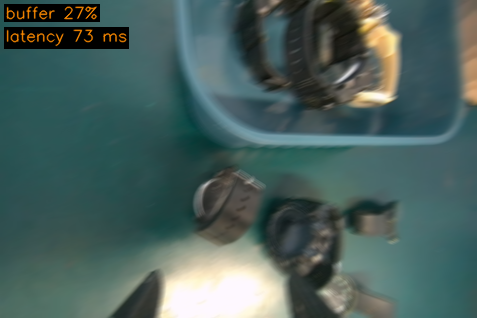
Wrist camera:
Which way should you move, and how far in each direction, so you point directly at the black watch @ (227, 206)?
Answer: right by 0.1 centimeters, up by 1.9 centimeters
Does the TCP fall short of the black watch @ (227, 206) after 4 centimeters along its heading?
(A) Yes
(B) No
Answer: (B) No
